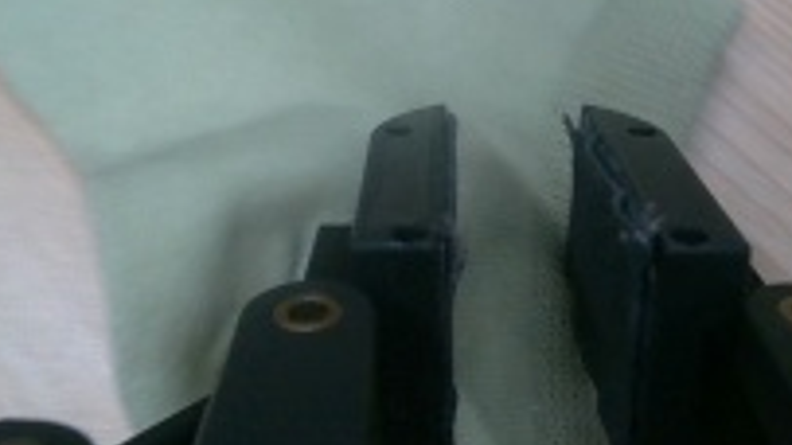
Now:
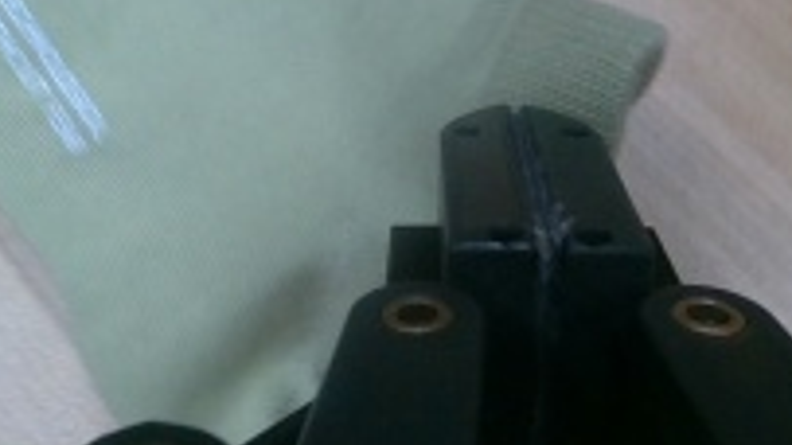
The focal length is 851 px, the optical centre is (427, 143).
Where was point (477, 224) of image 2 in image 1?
on the gripper
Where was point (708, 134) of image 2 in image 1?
out of view
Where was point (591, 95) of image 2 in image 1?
moved
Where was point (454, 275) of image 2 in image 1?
on the gripper
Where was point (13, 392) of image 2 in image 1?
out of view
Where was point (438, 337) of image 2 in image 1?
on the gripper
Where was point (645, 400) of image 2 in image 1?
on the gripper
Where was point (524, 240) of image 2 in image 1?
on the gripper
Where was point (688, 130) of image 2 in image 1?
out of view
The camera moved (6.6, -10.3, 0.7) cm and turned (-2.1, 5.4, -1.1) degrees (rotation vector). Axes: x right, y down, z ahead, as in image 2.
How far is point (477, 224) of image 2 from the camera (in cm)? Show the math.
In image 1: it moves with the camera, so can't triangulate
Estimated depth ≈ 7.7 cm
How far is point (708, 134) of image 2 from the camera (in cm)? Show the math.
In image 1: out of view, so can't triangulate
Estimated depth ≈ 15.0 cm
